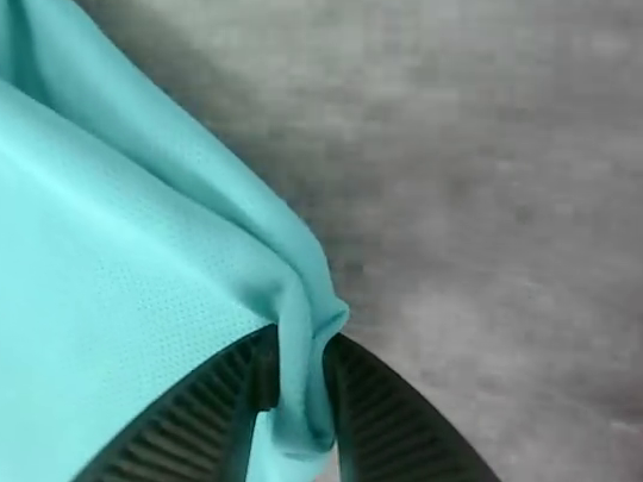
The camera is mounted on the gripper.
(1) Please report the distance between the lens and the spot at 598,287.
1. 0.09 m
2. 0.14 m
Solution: 2.
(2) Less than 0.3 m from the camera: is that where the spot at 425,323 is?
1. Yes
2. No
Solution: 1.
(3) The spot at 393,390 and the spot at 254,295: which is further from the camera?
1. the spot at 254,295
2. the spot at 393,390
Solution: 1.
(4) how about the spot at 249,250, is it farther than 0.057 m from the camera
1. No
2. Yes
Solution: 2.
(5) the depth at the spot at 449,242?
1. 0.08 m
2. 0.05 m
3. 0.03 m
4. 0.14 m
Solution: 4.
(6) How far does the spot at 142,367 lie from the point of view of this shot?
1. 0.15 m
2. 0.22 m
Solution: 1.
